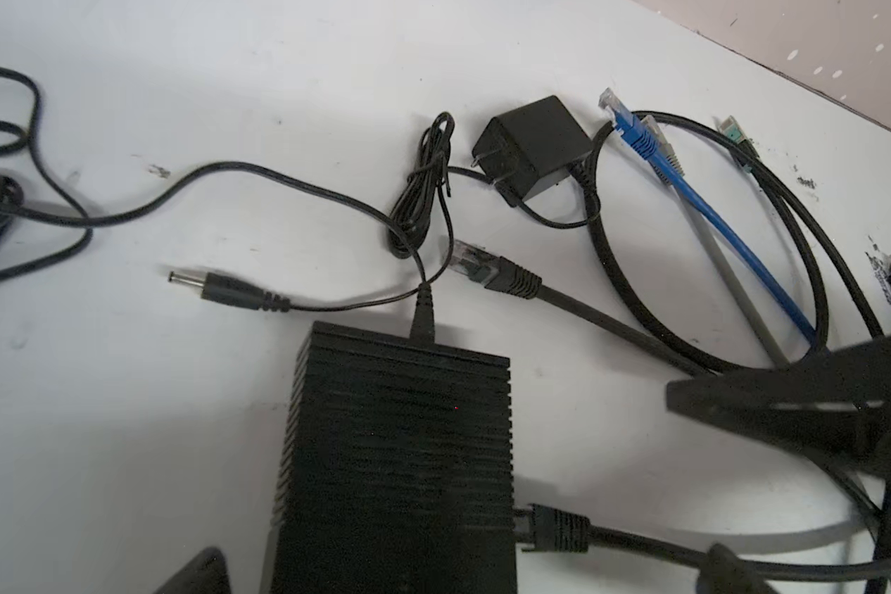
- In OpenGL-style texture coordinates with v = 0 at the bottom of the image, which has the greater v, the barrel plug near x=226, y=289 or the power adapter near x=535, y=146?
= the power adapter
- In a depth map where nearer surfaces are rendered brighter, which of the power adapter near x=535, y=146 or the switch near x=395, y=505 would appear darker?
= the power adapter
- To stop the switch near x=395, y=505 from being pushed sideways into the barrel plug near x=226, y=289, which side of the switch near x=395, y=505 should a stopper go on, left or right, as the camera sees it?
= left
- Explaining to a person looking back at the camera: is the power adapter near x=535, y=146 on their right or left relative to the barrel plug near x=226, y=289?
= left
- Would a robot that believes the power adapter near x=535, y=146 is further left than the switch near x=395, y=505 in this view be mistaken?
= yes
